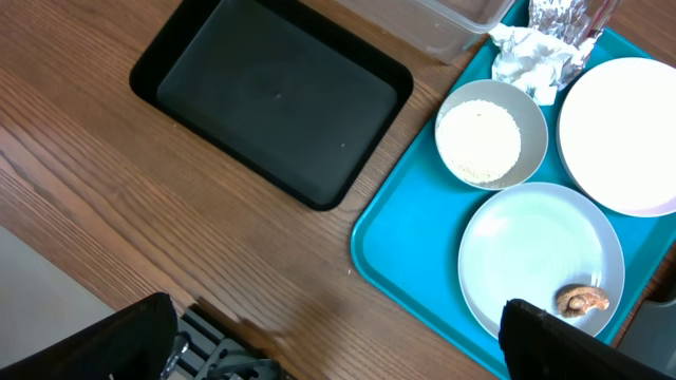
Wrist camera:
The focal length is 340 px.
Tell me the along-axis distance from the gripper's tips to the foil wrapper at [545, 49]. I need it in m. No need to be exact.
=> The foil wrapper at [545, 49]: 0.33 metres.
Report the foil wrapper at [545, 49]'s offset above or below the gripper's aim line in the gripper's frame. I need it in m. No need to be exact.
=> The up/down offset of the foil wrapper at [545, 49] from the tool axis, in the tool frame, is 0.05 metres up.
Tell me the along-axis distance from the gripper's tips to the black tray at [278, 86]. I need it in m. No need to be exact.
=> The black tray at [278, 86]: 0.35 metres.
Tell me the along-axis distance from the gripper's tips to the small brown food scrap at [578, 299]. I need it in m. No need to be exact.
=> The small brown food scrap at [578, 299]: 0.21 metres.
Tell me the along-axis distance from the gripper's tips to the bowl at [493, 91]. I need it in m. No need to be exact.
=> The bowl at [493, 91]: 0.32 metres.
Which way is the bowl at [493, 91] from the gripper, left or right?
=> I'm going with right.
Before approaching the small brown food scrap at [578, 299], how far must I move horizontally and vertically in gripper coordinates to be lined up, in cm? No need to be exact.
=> It's 26 centimetres to the right and 20 centimetres down in the gripper's frame.
